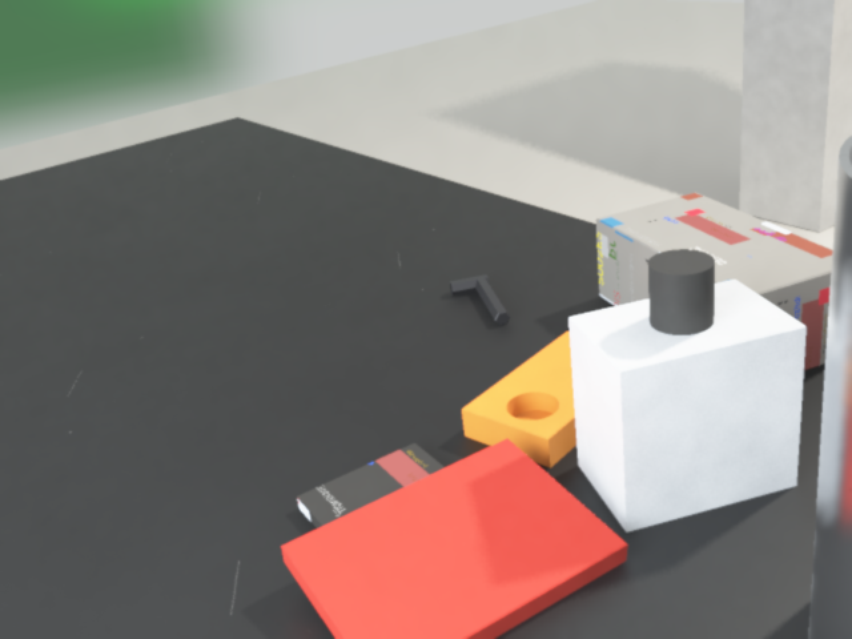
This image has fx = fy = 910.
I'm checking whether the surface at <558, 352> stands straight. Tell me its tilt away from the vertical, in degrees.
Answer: 90°.
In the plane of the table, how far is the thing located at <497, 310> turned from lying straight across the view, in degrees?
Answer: 80°.
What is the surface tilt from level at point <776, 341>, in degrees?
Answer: 89°.
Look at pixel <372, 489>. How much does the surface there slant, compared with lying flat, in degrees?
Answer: 0°.
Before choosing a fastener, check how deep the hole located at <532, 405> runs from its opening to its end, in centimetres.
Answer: 1.0 cm.
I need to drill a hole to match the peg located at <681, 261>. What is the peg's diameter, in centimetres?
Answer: 2.3 cm.
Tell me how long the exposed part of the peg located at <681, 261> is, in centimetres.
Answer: 2.4 cm.
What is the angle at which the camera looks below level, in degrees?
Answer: 26°.
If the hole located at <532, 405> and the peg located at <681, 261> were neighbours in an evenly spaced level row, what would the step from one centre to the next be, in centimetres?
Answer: 6.9 cm.
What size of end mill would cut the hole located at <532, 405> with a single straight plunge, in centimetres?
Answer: 2.3 cm.
